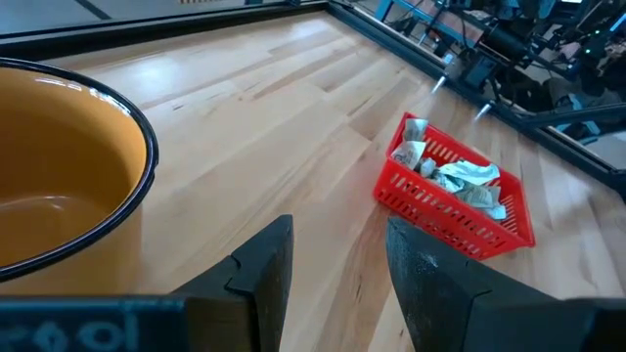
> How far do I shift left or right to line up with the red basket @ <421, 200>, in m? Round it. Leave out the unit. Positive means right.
0.09
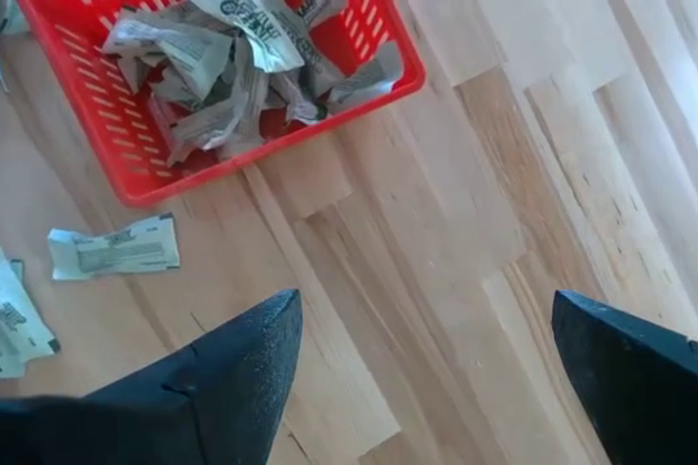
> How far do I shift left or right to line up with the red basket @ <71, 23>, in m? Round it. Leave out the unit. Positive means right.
-0.16
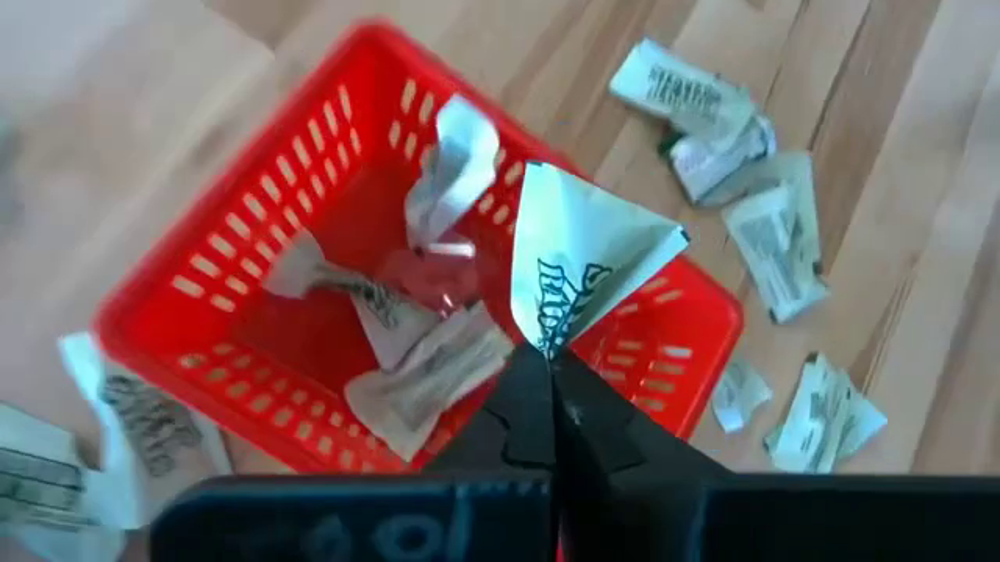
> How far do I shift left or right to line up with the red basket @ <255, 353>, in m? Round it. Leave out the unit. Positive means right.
-0.09
